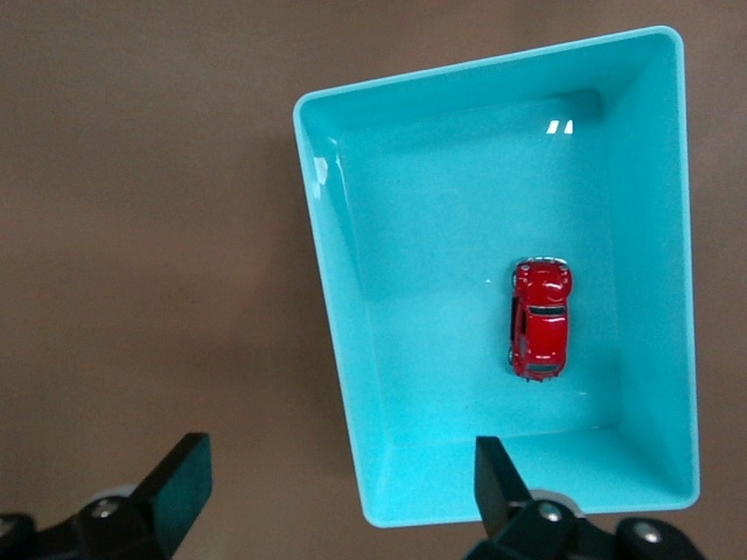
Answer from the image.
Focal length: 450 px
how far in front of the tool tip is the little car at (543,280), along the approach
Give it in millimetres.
Estimated 205 mm.

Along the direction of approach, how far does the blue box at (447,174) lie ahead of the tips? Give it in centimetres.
About 23.7 cm.

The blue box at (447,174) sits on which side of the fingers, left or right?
The answer is right.

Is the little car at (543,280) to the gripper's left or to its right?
Right for the little car at (543,280).

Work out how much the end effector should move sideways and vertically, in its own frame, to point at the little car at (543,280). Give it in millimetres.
The gripper should go 148 mm to the right and 37 mm up.

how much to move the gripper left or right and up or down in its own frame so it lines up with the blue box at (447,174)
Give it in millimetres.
To center the blue box at (447,174) on the tool axis, the gripper moves 74 mm to the right and 125 mm up.

